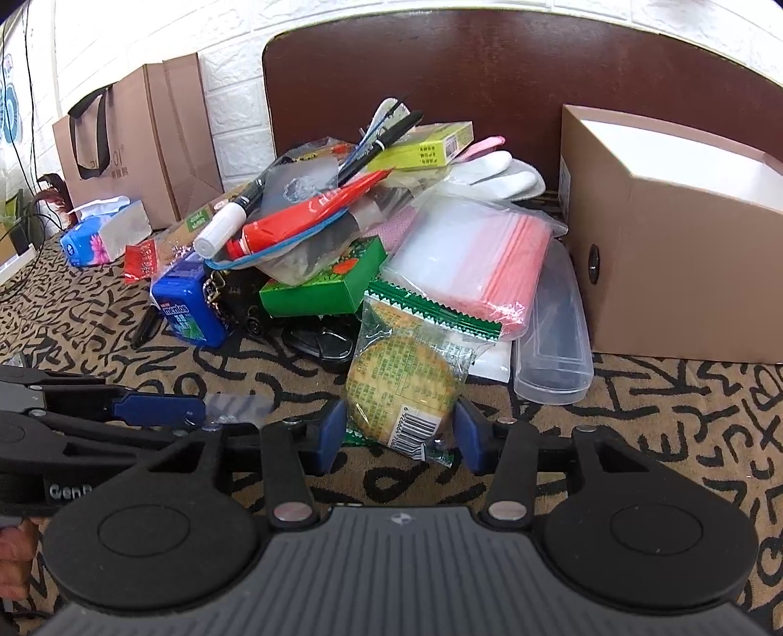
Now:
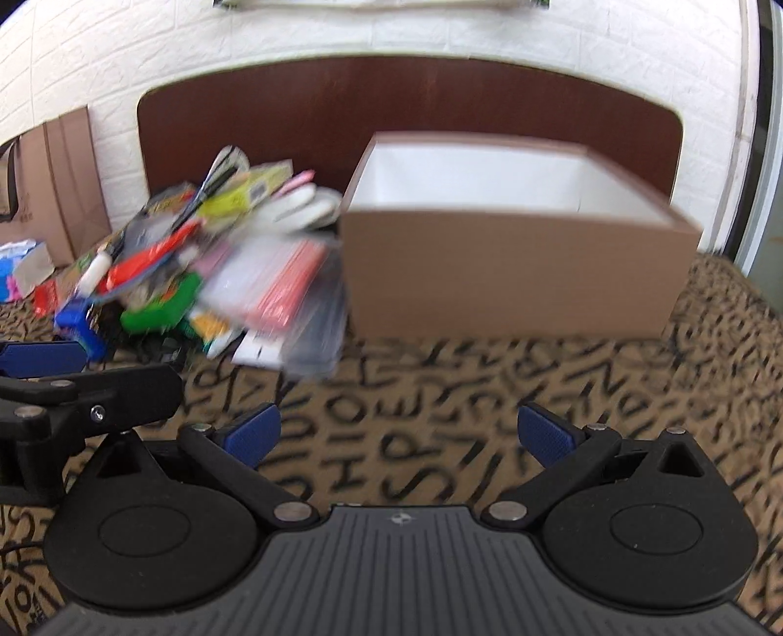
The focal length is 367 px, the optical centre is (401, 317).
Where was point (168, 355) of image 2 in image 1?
[330, 354]
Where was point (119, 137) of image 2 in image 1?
[238, 88]
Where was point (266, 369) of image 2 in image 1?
[488, 386]
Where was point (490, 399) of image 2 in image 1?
[742, 436]
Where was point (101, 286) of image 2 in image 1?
[232, 246]
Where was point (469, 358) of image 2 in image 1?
[713, 384]
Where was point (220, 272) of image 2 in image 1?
[412, 244]
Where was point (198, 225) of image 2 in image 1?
[385, 175]
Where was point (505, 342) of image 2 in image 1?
[738, 365]
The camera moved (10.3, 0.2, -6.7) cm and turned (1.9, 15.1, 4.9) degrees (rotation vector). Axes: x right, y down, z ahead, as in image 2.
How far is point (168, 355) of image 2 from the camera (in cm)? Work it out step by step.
Match in image 1: (330, 354)
Lens distortion: too large to triangulate
Depth ≈ 25.8 cm
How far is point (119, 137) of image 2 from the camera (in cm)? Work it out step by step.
Match in image 1: (238, 88)
Lens distortion: too large to triangulate
Depth ≈ 41.9 cm
